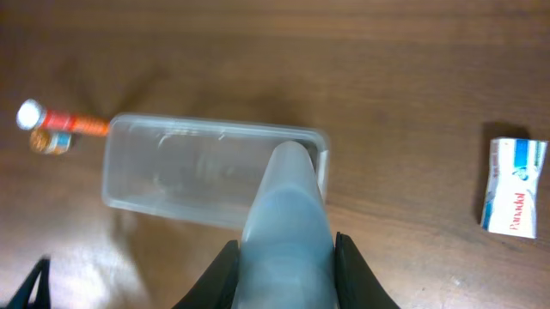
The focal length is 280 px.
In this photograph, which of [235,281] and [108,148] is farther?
[108,148]

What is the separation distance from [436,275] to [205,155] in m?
0.394

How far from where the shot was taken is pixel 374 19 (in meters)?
0.421

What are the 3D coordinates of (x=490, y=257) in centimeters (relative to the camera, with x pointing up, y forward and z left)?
(-14.0, 37.4, -29.5)

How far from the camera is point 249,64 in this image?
1.530 feet

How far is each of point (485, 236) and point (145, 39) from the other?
2.090ft

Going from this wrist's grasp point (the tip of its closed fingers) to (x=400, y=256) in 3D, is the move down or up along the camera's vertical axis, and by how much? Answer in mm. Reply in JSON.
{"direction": "down", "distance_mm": 113}

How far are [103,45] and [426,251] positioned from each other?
2.195 ft

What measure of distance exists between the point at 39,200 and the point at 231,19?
52.8 centimetres

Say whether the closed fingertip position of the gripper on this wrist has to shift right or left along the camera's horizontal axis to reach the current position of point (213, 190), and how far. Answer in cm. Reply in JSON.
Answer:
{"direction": "left", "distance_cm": 10.0}

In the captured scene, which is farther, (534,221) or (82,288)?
(82,288)

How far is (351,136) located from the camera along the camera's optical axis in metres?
0.423

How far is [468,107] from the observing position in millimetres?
386

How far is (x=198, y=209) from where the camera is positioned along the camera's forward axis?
1.571 ft

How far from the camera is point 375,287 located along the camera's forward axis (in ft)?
0.205

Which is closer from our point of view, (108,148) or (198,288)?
(198,288)

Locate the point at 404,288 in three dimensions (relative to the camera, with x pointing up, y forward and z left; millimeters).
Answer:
(-194, 397, -189)

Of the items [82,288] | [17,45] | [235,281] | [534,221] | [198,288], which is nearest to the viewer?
[198,288]

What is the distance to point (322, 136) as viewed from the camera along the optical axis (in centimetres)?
43.3

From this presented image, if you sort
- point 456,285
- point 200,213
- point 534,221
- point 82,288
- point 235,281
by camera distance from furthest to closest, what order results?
point 82,288 → point 200,213 → point 456,285 → point 534,221 → point 235,281

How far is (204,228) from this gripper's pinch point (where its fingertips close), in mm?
408

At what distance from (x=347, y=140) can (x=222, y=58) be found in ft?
0.829

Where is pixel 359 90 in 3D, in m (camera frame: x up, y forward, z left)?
(0.096, 0.422, -0.132)

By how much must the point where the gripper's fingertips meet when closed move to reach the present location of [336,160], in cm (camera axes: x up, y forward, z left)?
(2.4, 33.2, -9.8)

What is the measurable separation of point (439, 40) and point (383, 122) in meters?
0.140

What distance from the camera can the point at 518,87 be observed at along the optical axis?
1.224ft

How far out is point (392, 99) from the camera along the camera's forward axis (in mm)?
411
